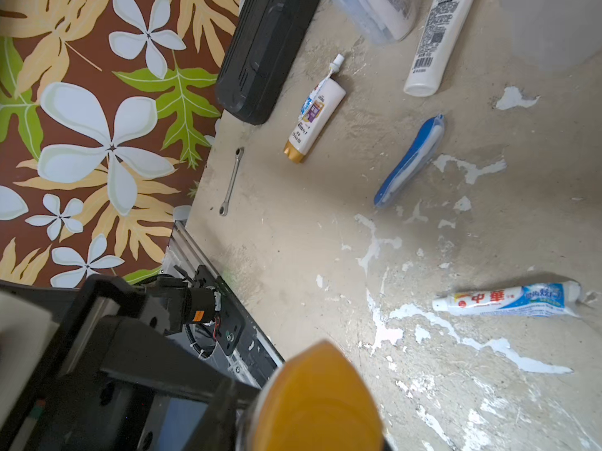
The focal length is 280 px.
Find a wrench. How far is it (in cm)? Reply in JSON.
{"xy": [239, 152], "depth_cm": 59.0}
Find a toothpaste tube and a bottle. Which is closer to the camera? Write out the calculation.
Toothpaste tube: at (545, 299), depth: about 21.5 cm
Bottle: at (436, 56), depth: about 29.2 cm
Depths: 21.5 < 29.2
Answer: toothpaste tube
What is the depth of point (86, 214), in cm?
63.7
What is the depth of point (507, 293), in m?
0.229
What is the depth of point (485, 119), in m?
0.274
